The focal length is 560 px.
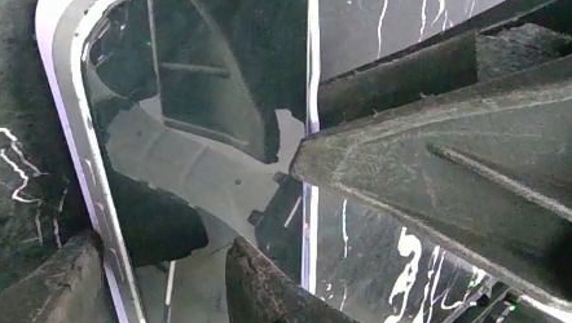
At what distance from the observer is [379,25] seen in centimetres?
20.6

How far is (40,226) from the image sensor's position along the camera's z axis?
129 mm

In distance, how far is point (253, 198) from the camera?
6.08 inches

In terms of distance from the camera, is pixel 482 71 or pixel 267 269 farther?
pixel 482 71

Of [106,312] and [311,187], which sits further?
[311,187]

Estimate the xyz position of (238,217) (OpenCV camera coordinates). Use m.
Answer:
(-0.013, 0.015, 0.153)

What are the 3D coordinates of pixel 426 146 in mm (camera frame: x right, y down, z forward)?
(35, -4, 153)

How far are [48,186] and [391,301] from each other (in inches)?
9.21

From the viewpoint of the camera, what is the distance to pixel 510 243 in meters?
0.165

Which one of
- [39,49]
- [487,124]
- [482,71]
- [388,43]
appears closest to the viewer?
[39,49]

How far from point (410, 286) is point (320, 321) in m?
0.254

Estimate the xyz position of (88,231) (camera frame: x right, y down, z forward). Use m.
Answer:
(-0.050, 0.018, 0.136)

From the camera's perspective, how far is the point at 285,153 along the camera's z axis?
0.521 feet

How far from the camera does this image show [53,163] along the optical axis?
125 mm

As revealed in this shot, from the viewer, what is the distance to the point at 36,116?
117 millimetres

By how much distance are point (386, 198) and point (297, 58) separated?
4.6cm

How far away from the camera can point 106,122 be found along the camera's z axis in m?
0.106

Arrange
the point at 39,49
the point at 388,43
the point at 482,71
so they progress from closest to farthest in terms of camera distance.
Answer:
the point at 39,49 < the point at 482,71 < the point at 388,43

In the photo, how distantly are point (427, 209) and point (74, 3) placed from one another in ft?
0.354

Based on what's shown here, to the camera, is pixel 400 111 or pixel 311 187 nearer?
pixel 400 111

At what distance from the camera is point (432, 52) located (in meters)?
0.172

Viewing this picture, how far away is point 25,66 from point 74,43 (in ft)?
0.079

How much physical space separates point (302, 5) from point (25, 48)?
0.066 m
